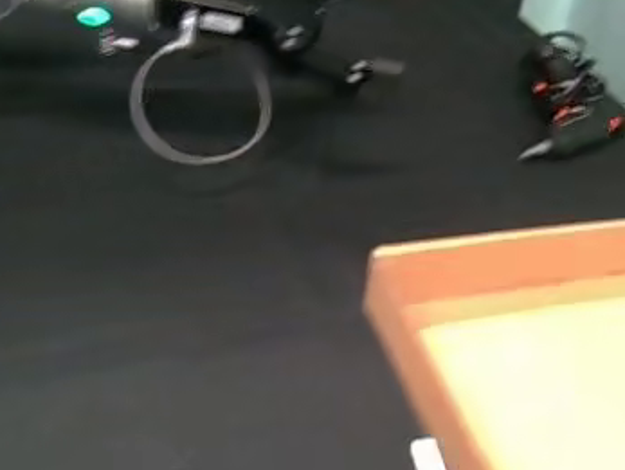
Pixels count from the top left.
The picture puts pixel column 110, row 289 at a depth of 39 centimeters.
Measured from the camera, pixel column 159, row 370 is 35 centimeters away.
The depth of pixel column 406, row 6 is 77 centimeters.
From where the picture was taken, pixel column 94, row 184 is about 47 centimeters away.
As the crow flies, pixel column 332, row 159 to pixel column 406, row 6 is 32 centimeters.
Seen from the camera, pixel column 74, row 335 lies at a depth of 36 centimeters.
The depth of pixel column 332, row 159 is 52 centimeters.
